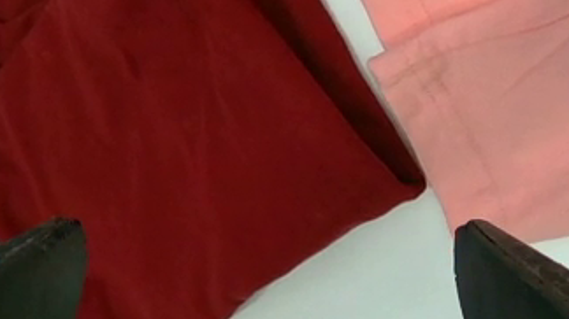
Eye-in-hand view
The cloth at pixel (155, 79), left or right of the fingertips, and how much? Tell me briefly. Approximately 6.2 centimeters left.
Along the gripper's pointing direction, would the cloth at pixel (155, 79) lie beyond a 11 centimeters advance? Yes
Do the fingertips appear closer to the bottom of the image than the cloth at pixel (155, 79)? Yes.
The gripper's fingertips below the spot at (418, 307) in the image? No.
